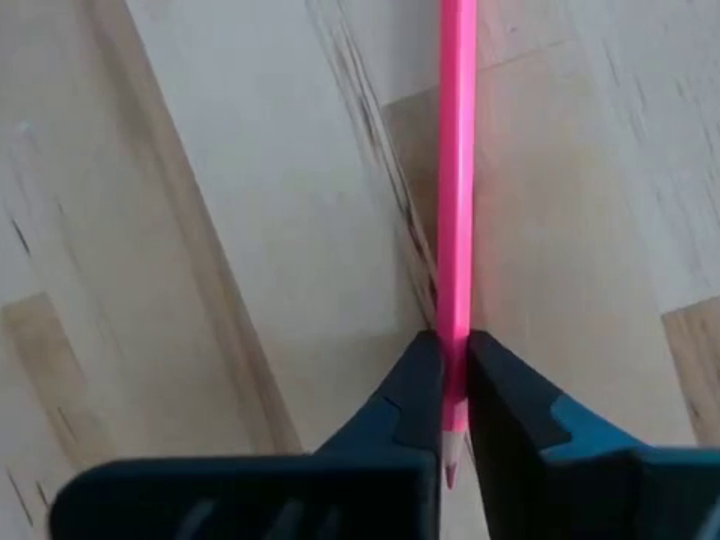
How far is the pink stick at [456, 180] from where the picture was taken in millimeters? Reply in plain English.
I'd say 83 millimetres.
What depth does the camera see the point at [666, 318] at in millimeters? Reply in plain English.
The camera is 86 millimetres from the point at [666, 318].
Give me the range from the camera to the point at [614, 147]. I need it in millimeters. Reply in plain English.
The depth is 82 millimetres.
What's the as-the-crow-flies distance from the point at [666, 318] to the pink stick at [456, 180] in millimeters? Reply in plain English.
The distance is about 48 millimetres.
Between the point at [12, 318] and the point at [717, 68], which is further from where the shot was taken? Reply in plain English.
Looks like the point at [12, 318].
Give me the depth of the point at [530, 348]. I need it in millimeters. Reply in plain English.
It's 90 millimetres away.
